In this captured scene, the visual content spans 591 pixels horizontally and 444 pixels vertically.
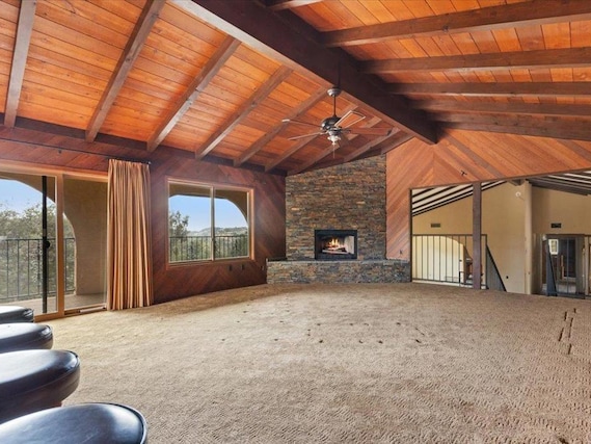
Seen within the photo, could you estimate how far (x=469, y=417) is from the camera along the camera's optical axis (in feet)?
6.51

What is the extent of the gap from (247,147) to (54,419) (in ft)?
18.8

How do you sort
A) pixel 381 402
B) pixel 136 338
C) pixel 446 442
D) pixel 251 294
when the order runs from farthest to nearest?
pixel 251 294 > pixel 136 338 > pixel 381 402 > pixel 446 442

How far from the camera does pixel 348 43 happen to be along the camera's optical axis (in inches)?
134

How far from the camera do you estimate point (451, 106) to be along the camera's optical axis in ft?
16.2

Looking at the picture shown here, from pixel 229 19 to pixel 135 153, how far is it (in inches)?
129

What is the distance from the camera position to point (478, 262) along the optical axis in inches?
253

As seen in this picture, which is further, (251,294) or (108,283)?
(251,294)

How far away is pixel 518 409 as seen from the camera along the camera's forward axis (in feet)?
6.76

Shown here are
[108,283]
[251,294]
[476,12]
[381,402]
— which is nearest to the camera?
[381,402]

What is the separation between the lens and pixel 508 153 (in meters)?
5.82

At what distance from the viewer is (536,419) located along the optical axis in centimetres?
194

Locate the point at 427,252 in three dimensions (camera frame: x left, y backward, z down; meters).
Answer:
(-4.26, -10.86, 0.97)

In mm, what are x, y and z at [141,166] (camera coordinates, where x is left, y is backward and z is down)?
(2413, -5462, -866)

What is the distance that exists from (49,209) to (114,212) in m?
0.79

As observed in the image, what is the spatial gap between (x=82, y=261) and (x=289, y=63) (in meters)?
4.70

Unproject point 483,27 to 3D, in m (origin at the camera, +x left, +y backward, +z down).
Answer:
(-1.53, -2.72, -1.58)

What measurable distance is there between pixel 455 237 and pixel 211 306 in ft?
28.3

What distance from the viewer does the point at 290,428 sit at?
75.8 inches

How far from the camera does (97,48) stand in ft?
11.4

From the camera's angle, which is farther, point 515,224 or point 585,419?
point 515,224

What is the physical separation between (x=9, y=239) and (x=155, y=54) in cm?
313

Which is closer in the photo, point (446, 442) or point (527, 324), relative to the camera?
point (446, 442)
